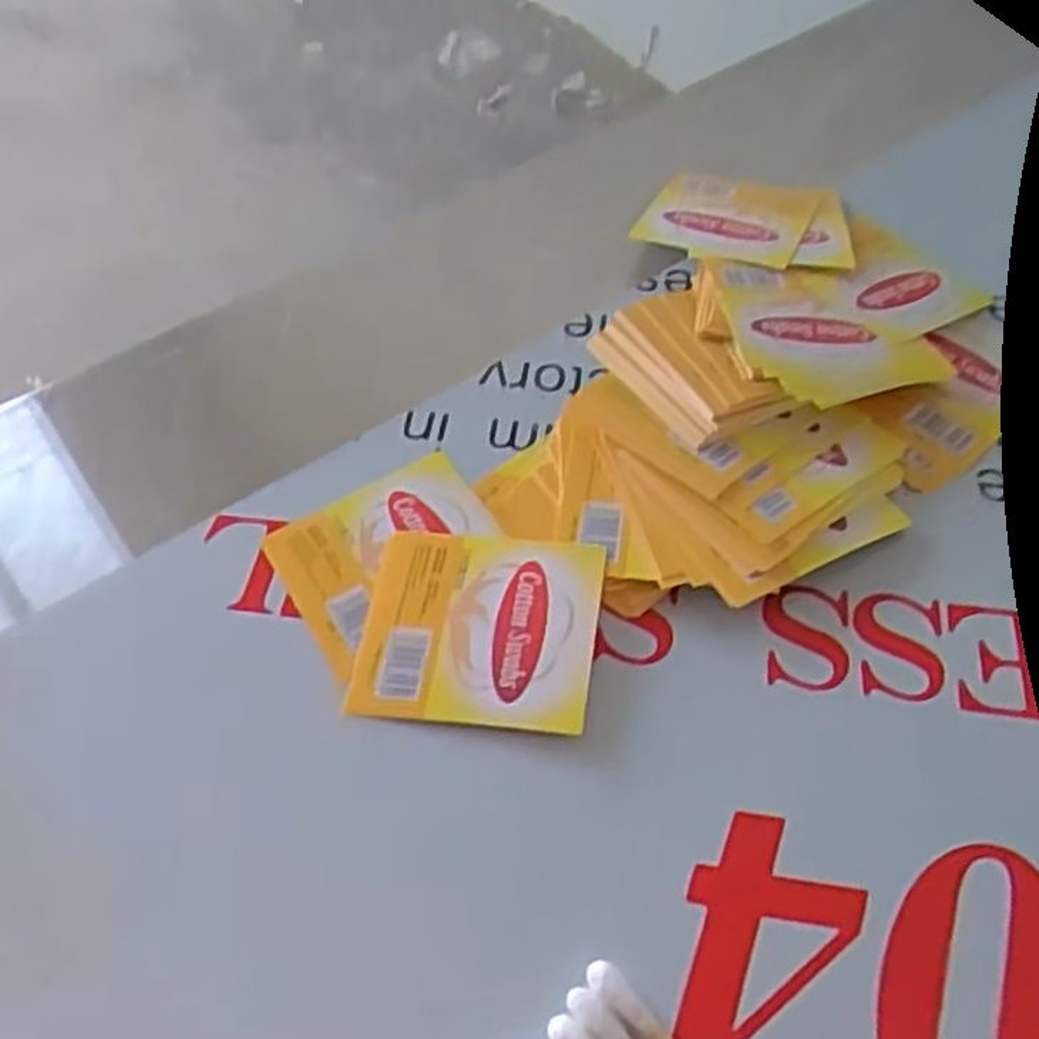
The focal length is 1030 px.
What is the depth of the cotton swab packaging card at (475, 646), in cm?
19.4
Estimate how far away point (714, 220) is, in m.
0.259
